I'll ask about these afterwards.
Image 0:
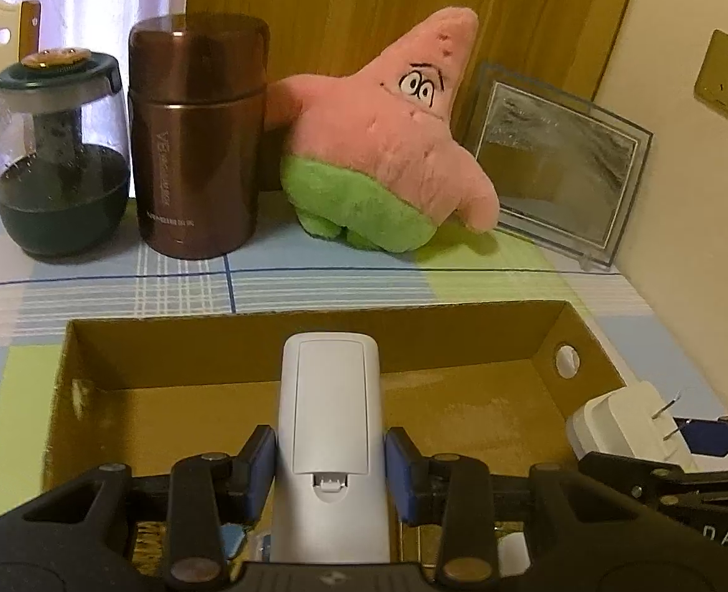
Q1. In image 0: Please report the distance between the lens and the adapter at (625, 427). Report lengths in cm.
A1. Somewhere near 18.3 cm.

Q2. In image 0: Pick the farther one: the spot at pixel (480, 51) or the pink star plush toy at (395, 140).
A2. The spot at pixel (480, 51) lies farther out.

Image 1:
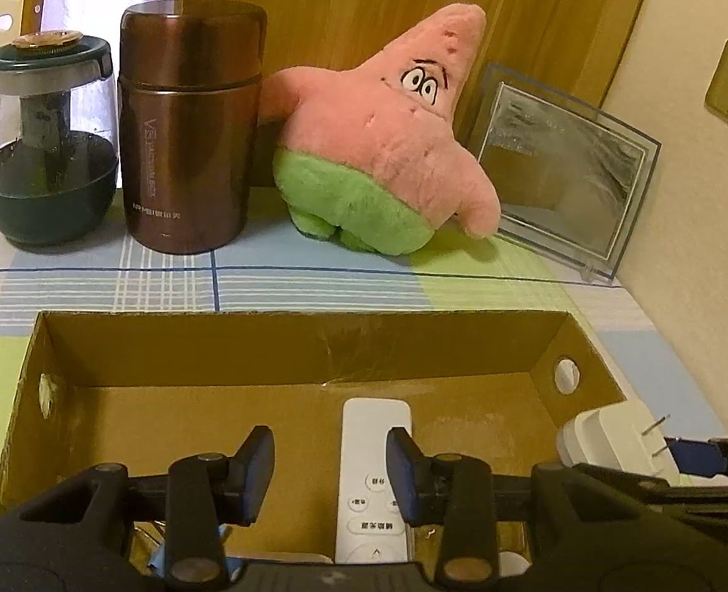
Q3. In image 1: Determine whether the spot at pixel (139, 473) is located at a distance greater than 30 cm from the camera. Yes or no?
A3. No

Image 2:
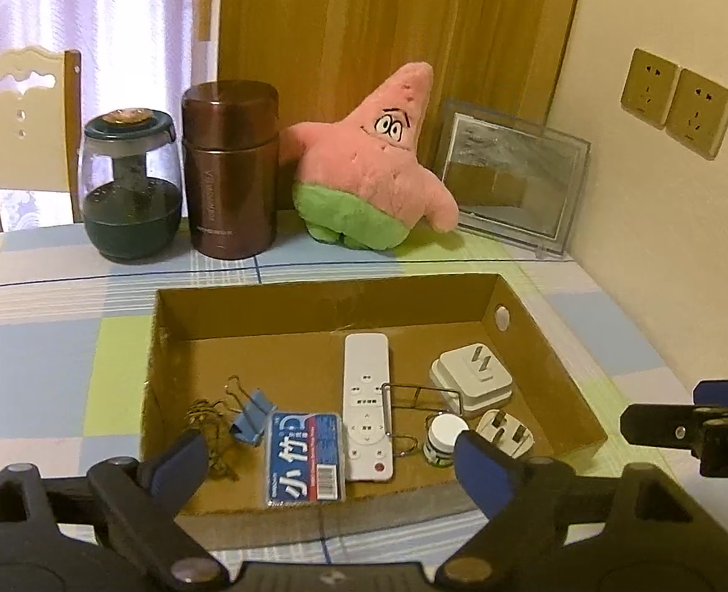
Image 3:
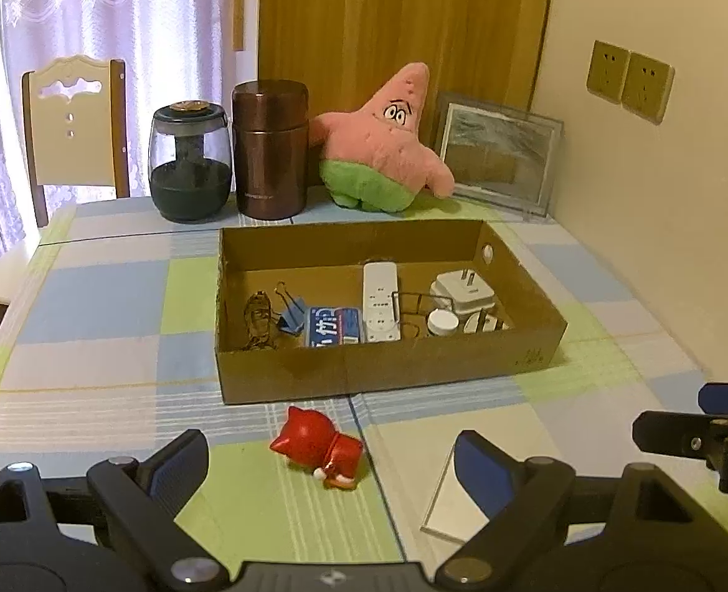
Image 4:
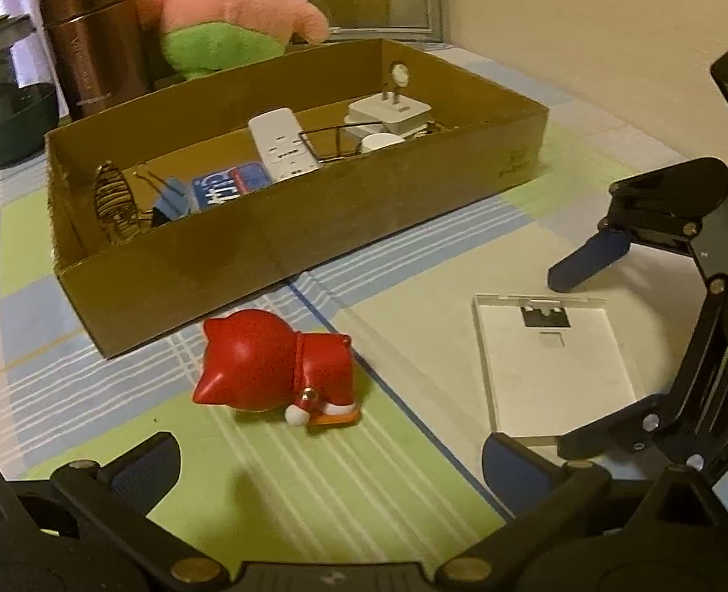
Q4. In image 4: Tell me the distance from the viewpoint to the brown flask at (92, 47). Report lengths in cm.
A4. It's about 38.0 cm away.

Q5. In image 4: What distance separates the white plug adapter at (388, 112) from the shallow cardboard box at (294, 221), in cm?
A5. 17.9 cm

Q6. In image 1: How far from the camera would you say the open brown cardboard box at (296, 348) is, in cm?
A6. Looks like 26.2 cm.

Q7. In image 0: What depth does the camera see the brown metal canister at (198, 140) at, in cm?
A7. It's about 31.7 cm away.

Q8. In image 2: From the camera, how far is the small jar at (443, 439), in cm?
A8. Roughly 33.5 cm from the viewpoint.

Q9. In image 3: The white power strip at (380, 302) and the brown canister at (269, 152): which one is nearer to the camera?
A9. I'd say the white power strip.

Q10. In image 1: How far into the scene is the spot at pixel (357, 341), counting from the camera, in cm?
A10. Around 27.1 cm.

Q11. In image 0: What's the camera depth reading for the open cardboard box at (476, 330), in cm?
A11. The camera is 31.8 cm from the open cardboard box at (476, 330).

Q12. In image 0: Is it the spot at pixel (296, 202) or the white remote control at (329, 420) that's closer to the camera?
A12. The white remote control at (329, 420) is nearer.

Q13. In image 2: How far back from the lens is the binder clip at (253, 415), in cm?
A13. Maybe 34.3 cm.

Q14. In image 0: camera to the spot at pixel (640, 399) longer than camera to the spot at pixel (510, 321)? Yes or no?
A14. No

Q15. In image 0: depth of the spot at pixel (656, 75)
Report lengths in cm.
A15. It's about 43.3 cm away.

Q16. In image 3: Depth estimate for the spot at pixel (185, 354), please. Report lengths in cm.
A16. I'd estimate 43.4 cm.

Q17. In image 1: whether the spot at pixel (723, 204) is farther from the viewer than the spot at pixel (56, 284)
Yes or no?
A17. Yes

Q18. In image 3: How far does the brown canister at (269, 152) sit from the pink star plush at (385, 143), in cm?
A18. Approximately 16.4 cm.

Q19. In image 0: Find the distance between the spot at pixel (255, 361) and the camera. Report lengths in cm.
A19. The spot at pixel (255, 361) sits about 27.7 cm away.

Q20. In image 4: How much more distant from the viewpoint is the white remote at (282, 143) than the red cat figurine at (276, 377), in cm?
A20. Close to 15.8 cm.

